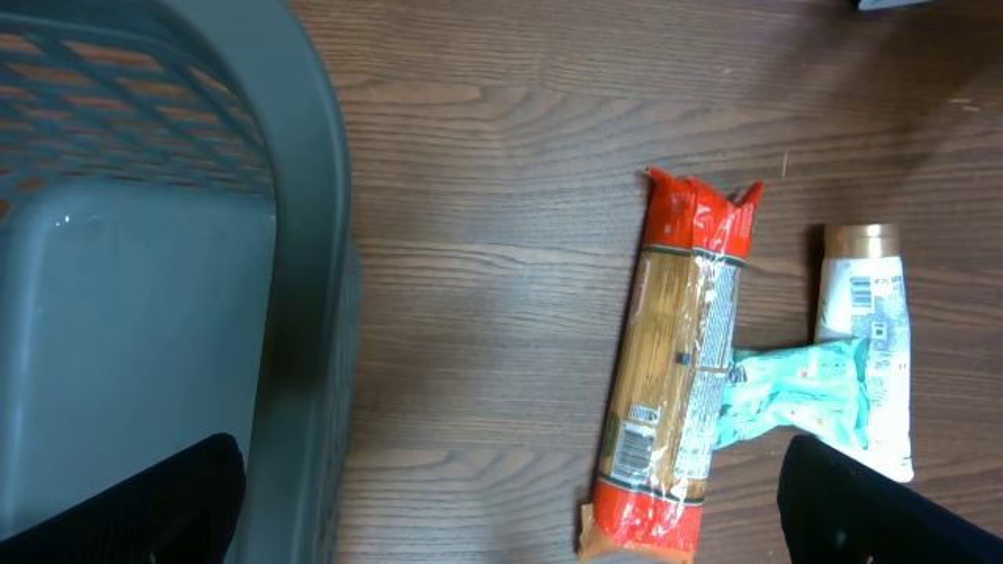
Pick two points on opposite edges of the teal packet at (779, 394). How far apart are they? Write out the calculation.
Real span ≈ 10.7 cm
Edge pixels: (724, 394), (865, 394)
Span in pixels = 865 − 724 = 141 px
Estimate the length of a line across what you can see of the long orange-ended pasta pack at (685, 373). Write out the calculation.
Real span ≈ 7.7 cm
Edge pixels: (619, 362), (724, 381)
Span in pixels = √((724 − 619)² + (381 − 362)²) = 107 px
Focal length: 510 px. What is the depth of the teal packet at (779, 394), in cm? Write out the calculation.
Depth = focal length × real span ÷ span in pixels = 510 × 10.7 ÷ 141 = 38.7 cm
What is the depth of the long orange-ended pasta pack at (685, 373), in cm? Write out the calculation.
Depth = focal length × real span ÷ span in pixels = 510 × 7.7 ÷ 107 = 36.7 cm
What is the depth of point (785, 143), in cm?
41.6
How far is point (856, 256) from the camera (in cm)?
38.1
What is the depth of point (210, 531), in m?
0.09
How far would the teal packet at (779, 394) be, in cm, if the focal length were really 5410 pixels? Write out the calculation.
Depth = focal length × real span ÷ span in pixels = 5410 × 10.7 ÷ 141 = 410.5 cm
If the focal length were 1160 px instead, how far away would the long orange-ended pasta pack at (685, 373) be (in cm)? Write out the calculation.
Depth = focal length × real span ÷ span in pixels = 1160 × 7.7 ÷ 107 = 83.5 cm
